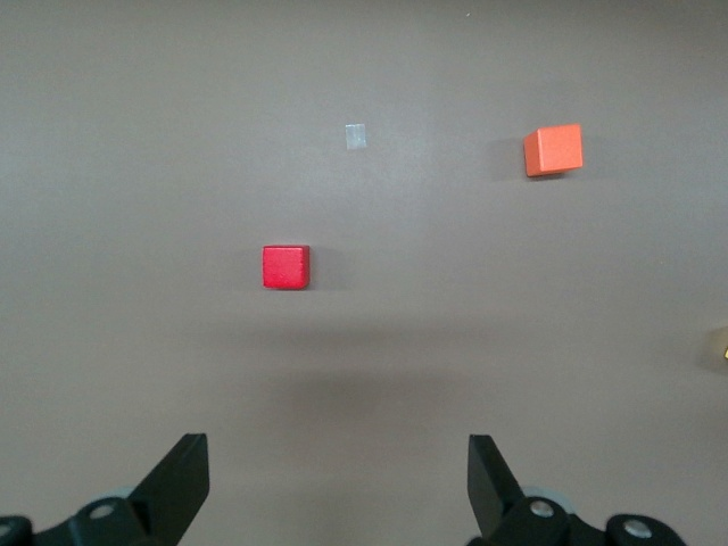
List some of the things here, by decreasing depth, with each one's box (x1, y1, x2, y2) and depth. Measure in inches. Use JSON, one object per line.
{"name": "red cube", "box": [262, 246, 309, 290], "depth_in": 20.5}
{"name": "orange cube", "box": [523, 124, 584, 176], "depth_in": 19.8}

